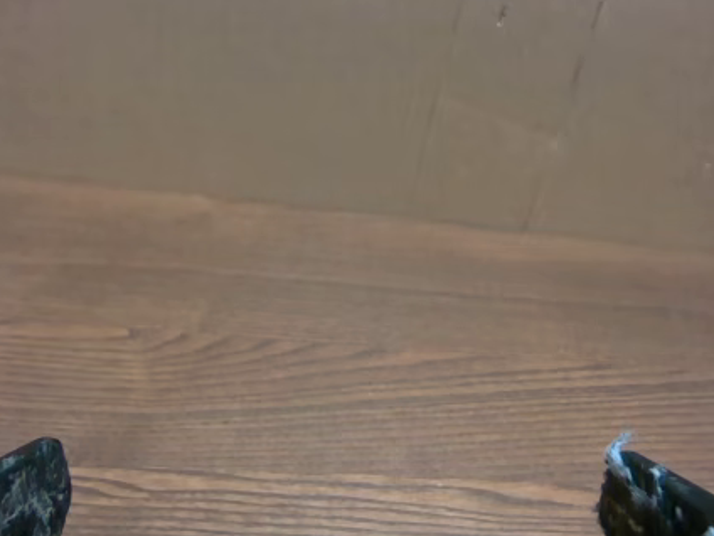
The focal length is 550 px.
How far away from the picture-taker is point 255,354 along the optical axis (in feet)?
1.249

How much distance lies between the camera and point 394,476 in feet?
1.013

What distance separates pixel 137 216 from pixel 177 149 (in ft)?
0.300

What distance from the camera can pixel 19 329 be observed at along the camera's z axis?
363mm

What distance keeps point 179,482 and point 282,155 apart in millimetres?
394

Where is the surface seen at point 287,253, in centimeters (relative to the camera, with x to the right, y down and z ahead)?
(-6.6, -1.3, 51.6)

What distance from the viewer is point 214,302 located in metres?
0.429

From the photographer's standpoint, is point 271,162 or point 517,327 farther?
point 271,162

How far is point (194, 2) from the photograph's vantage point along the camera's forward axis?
0.517 metres

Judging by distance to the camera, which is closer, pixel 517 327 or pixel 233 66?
pixel 517 327

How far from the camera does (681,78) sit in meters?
0.603

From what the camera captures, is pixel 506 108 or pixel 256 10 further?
pixel 506 108

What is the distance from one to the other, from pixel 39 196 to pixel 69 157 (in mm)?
58

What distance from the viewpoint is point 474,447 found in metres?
0.338

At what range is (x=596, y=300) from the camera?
1.757 ft

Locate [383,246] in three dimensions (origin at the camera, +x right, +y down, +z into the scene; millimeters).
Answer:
(26, -21, 564)

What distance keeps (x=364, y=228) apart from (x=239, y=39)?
22.7cm

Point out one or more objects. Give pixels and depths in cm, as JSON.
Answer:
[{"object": "brown cardboard wall", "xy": [309, 91], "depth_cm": 56.8}]
